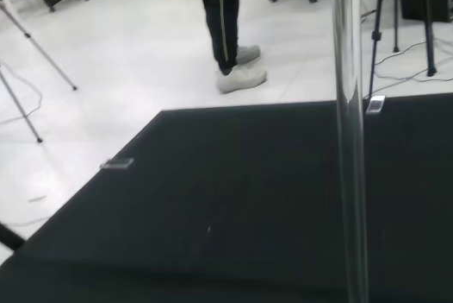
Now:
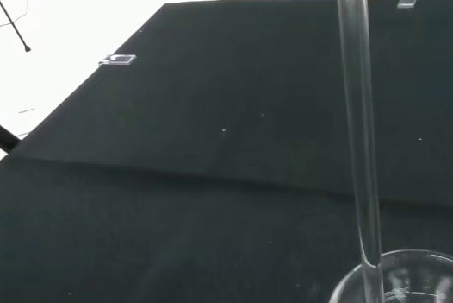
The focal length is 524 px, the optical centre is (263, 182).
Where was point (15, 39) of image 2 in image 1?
[27, 131]
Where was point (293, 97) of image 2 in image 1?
[272, 198]
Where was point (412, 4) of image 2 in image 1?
[379, 111]
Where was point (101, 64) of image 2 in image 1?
[101, 168]
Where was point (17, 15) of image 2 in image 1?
[31, 108]
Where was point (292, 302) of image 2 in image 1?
out of view
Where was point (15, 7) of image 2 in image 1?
[29, 101]
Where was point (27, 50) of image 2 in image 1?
[40, 141]
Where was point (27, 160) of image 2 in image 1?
[28, 262]
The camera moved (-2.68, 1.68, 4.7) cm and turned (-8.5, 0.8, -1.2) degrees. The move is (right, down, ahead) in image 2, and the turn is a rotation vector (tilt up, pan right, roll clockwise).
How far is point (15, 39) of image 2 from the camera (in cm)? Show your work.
Match in image 1: (27, 131)
Lens distortion: small
Corrected for the turn = (27, 131) rotated by (8.5, -0.8, 1.2) degrees = (14, 45)
Shift in y = 45 - 39 = 6 px, too small to triangulate
Depth by eye ~ 289.6 cm
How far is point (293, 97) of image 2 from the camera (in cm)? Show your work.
Match in image 1: (272, 198)
Lens distortion: small
Corrected for the turn = (272, 198) rotated by (8.5, -0.8, 1.2) degrees = (265, 120)
Shift in x = 265 - 293 = -28 px
Pixels from centre = 265 - 263 = 2 px
Depth = (focal length * move right - pixels from centre * move ahead) / shift = (524 * (-2.68) - 2 * 4.7) / (-28) = (-1404.32 - 9.4) / (-28) = -1413.72 / (-28) = 50.5 cm
